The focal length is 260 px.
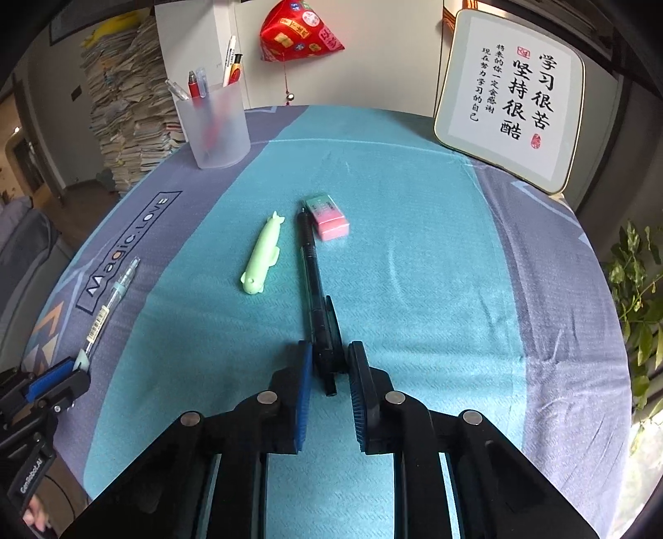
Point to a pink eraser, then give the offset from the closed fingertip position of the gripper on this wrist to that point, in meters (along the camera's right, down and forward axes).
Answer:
[328,217], offset (-0.001, -0.083, 0.046)

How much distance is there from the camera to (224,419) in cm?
7.1

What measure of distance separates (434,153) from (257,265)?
244 millimetres

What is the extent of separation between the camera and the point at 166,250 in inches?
7.09

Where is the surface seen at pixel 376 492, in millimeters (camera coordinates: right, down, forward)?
(22, 94, 86)

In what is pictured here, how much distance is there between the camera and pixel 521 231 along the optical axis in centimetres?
17.8

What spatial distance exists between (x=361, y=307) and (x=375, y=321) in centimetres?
1.2

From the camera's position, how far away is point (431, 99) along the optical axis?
0.466 m

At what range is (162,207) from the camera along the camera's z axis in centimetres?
22.1

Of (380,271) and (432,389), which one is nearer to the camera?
(432,389)

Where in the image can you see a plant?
[641, 299]

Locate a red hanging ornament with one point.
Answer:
(299, 30)

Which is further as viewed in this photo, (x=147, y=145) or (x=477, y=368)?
(x=147, y=145)

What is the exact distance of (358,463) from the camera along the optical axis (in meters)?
0.095

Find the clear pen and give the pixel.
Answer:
(109, 304)

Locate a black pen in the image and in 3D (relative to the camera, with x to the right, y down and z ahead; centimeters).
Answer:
(313, 273), at (-1.0, -0.6, 15.3)

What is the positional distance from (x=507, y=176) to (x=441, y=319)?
0.754 feet

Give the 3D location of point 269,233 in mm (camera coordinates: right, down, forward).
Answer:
(-41, -34, 168)

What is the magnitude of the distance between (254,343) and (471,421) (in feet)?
0.363

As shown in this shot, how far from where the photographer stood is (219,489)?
0.040 metres

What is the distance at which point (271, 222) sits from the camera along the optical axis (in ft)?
0.573

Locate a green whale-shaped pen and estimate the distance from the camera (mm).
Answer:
(262, 258), 156 mm

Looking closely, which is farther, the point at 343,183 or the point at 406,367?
the point at 343,183
